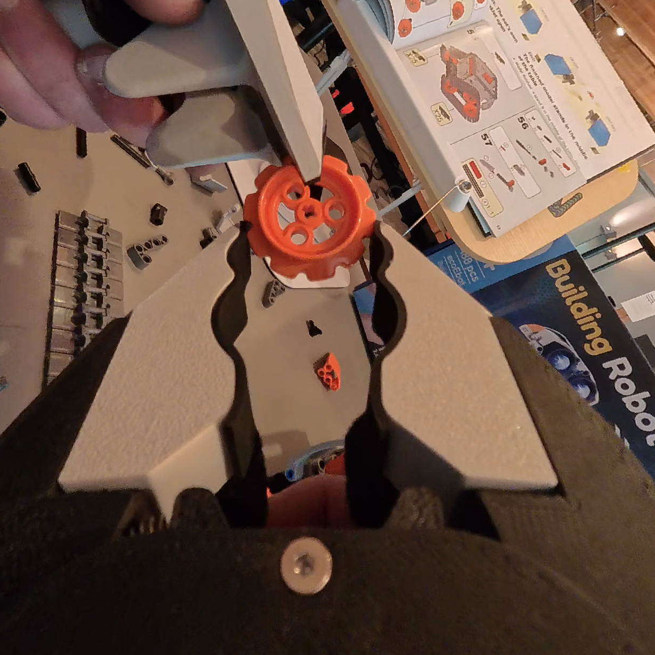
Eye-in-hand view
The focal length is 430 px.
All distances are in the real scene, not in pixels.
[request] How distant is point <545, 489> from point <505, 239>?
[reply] About 347 millimeters.
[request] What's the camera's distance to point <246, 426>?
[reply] About 79 millimeters.
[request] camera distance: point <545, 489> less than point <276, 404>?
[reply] Yep.
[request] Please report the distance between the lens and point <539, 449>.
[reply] About 71 millimeters.
